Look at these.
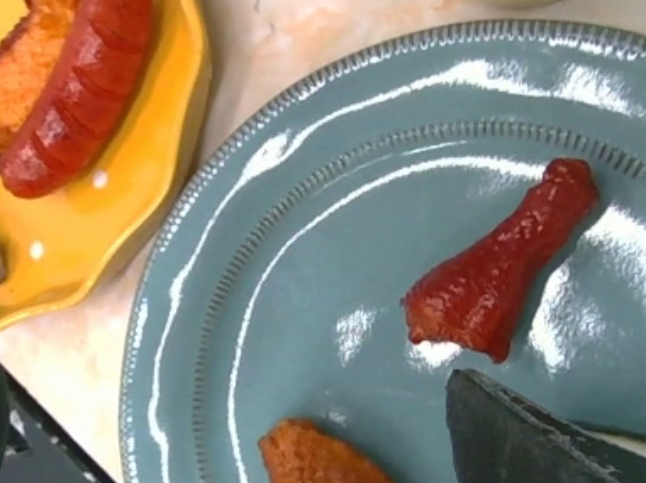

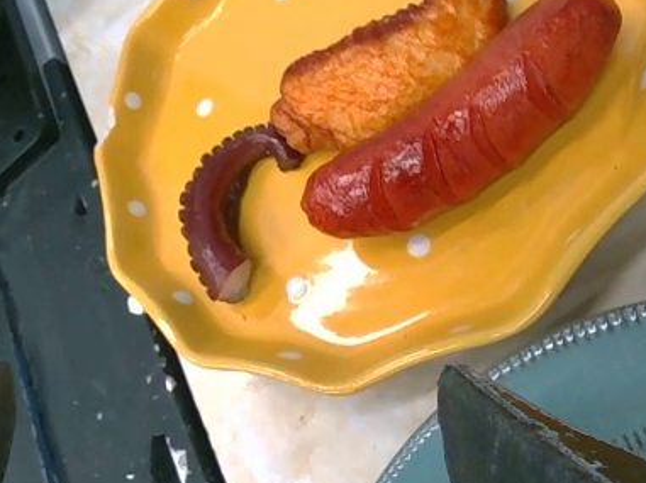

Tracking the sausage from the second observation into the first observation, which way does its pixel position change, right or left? Left
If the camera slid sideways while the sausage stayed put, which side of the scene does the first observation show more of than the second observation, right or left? Right
